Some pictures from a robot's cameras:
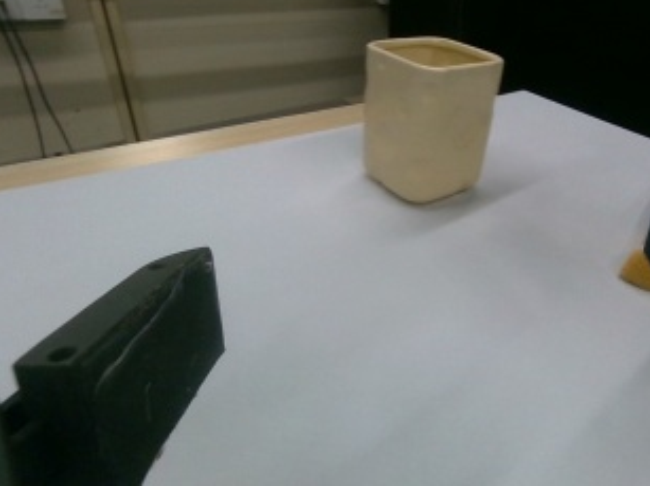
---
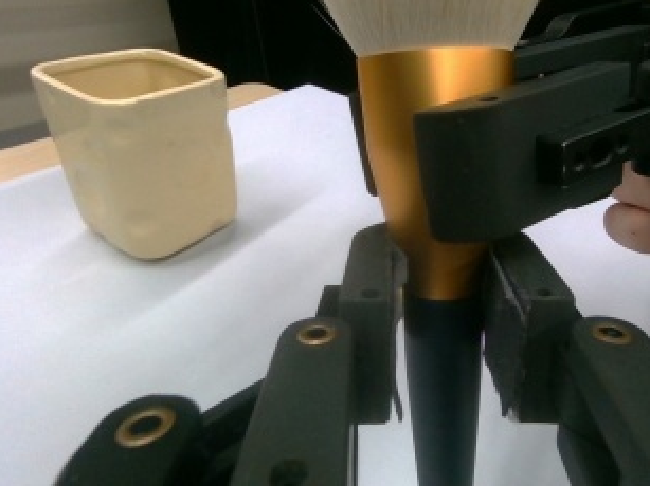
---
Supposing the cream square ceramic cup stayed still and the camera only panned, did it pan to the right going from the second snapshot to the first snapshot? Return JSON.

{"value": "no"}

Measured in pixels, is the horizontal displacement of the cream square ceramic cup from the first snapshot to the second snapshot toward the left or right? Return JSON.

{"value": "left"}

